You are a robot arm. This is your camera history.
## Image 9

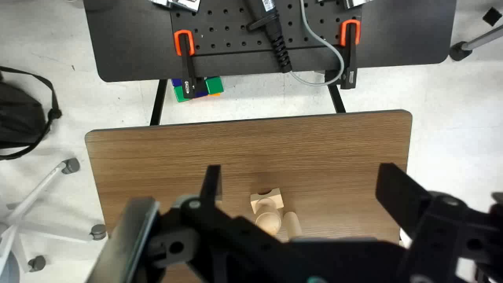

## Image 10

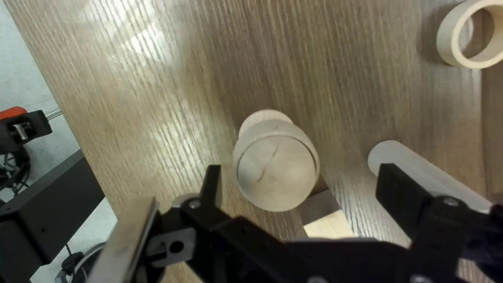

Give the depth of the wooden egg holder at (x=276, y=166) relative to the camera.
About 14.7cm from the camera.
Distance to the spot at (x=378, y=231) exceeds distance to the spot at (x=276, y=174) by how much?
It's 10.0cm deeper.
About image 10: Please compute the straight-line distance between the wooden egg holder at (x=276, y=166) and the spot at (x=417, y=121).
Around 13.0cm, point to point.
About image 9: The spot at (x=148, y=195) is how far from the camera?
That's 61.4cm.
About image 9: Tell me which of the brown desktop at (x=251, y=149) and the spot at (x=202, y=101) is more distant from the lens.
Farther: the spot at (x=202, y=101)
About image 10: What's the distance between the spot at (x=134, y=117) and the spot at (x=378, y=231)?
I'd say 21.8cm.
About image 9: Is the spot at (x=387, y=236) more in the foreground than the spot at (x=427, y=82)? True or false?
true
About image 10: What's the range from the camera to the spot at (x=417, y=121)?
That's 21.2cm.
